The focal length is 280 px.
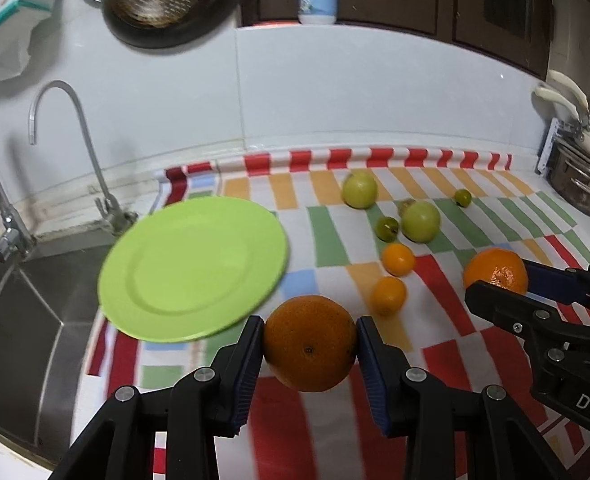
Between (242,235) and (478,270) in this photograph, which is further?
(242,235)

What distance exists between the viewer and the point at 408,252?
26.2 cm

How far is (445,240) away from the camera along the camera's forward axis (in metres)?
0.313

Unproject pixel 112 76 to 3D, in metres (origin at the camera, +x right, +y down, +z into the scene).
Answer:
(-0.296, -0.265, 0.313)

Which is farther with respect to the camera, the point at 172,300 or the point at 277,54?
the point at 277,54

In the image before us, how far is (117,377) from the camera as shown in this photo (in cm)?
18.8

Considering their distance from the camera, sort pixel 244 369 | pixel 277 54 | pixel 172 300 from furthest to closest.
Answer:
pixel 277 54 → pixel 172 300 → pixel 244 369

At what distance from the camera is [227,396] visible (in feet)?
0.229

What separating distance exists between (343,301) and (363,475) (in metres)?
0.156

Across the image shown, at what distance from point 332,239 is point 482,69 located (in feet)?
1.508

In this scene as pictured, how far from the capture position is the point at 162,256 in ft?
0.993

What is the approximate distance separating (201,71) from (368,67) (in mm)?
260

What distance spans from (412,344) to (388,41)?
0.435 m

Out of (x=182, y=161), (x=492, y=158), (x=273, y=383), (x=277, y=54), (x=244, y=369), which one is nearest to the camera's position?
(x=244, y=369)

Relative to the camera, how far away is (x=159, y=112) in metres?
0.375

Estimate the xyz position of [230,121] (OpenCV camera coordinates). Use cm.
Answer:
(-10.5, -19.1, 40.8)

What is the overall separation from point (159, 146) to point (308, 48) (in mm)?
288

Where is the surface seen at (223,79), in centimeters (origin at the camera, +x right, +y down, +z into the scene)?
(-11.2, -24.5, 36.2)

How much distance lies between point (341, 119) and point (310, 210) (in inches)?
7.25

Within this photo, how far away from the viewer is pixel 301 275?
0.279m

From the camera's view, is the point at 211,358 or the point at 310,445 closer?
the point at 310,445

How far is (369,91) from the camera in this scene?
0.400 metres

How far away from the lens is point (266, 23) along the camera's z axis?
353 millimetres
